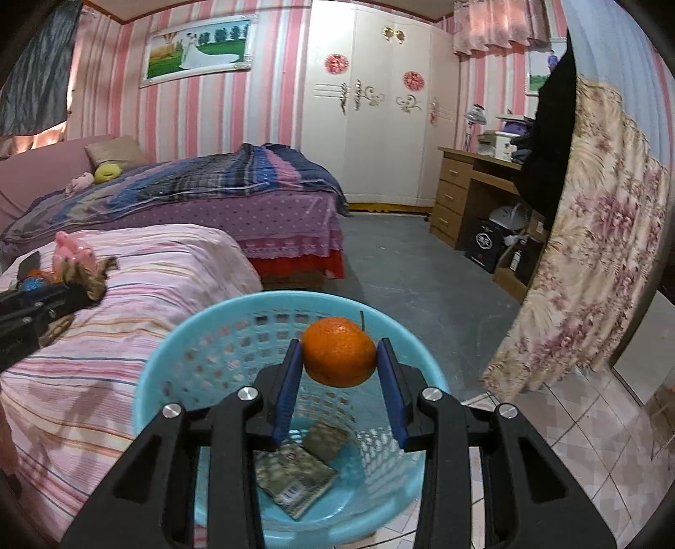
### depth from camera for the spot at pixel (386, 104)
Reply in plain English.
The spot at pixel (386, 104) is at a depth of 199 centimeters.

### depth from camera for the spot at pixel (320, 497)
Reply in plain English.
The spot at pixel (320, 497) is at a depth of 26 centimeters.

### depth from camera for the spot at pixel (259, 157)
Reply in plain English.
The spot at pixel (259, 157) is at a depth of 155 centimeters.

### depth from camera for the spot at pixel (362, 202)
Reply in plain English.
The spot at pixel (362, 202) is at a depth of 243 centimeters.

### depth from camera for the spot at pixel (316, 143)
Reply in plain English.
The spot at pixel (316, 143) is at a depth of 205 centimeters.

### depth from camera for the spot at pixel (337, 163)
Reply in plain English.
The spot at pixel (337, 163) is at a depth of 219 centimeters.

